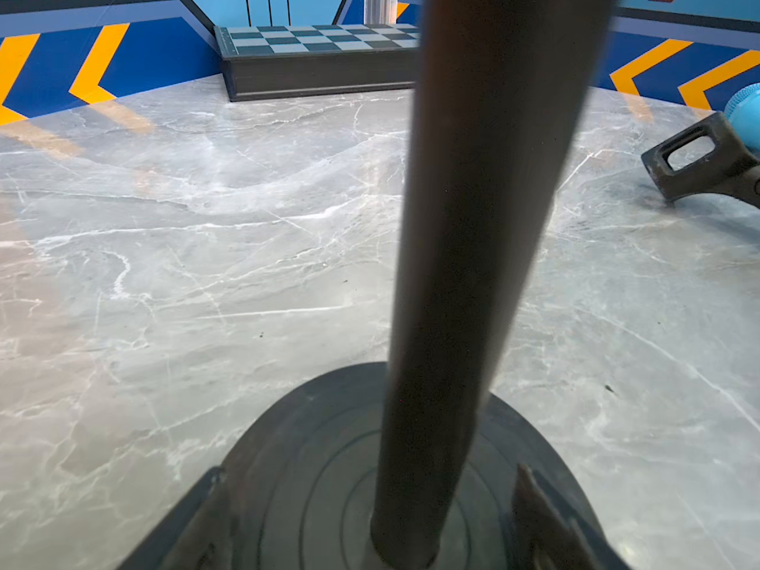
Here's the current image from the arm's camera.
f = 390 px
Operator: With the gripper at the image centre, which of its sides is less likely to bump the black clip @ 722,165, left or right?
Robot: left
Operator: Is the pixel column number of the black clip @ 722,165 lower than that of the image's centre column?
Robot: no
